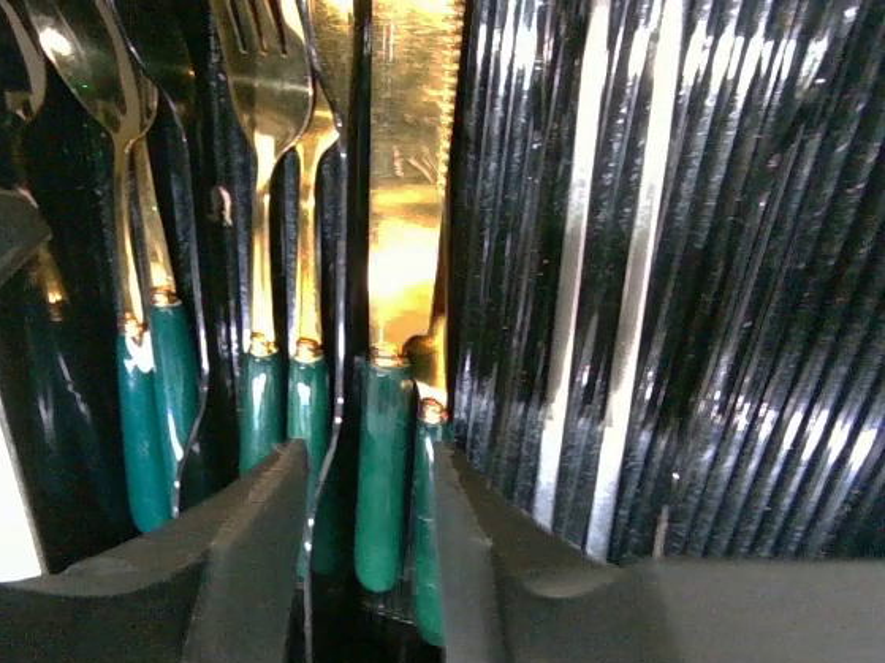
Is it a move to the right to line the TCP up with the fork located at 260,32?
=> No
side-to-side offset of the knife located at 418,35 from fingertips
Give it in inches.
=> 0.4 in right
how far till the fingertips are even with the fork located at 260,32
Give it in inches.
=> 2.5 in
how far do I still have to push forward to be even with the knife located at 418,35
Give it in inches.
=> 2.1 in
